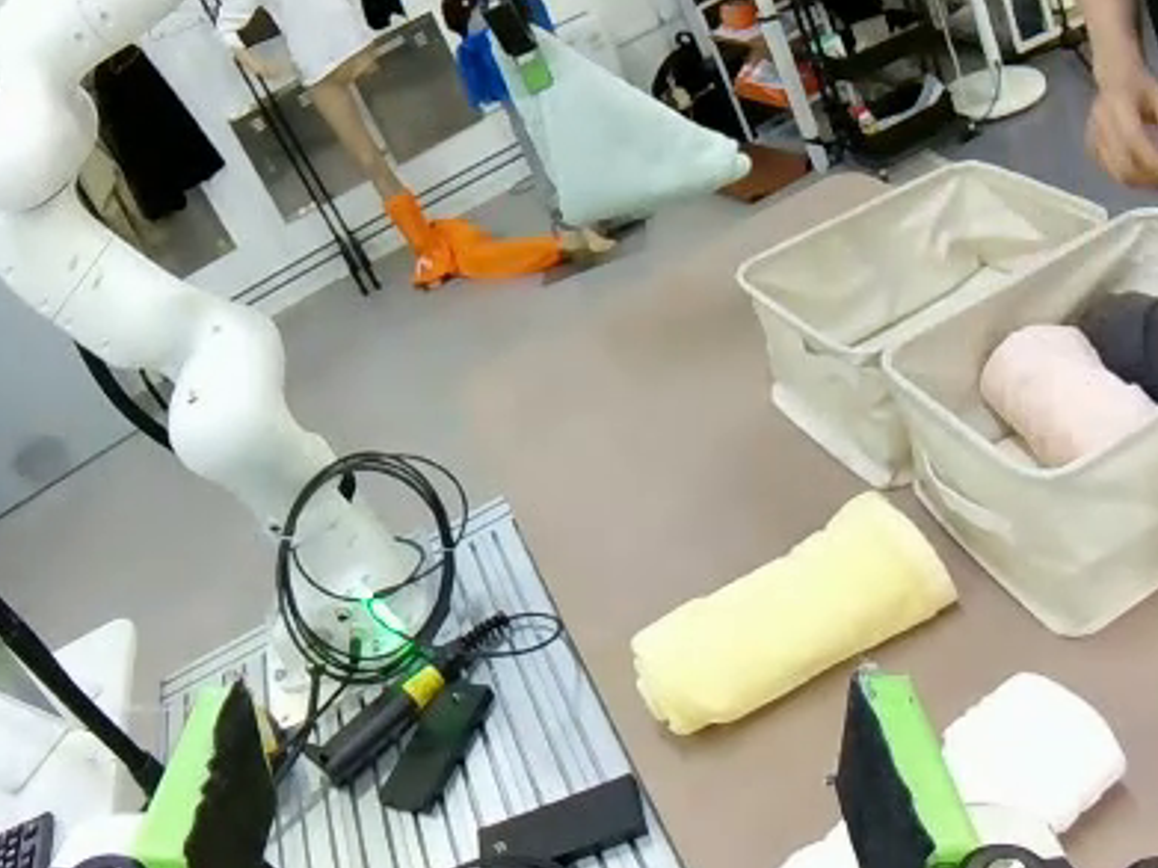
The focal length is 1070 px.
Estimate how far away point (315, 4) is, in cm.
367.9
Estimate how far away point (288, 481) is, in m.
1.061
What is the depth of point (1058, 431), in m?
0.702
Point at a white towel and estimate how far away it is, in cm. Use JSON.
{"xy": [1032, 753], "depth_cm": 51.7}
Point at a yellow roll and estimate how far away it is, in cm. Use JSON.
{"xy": [863, 582], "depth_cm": 69.3}
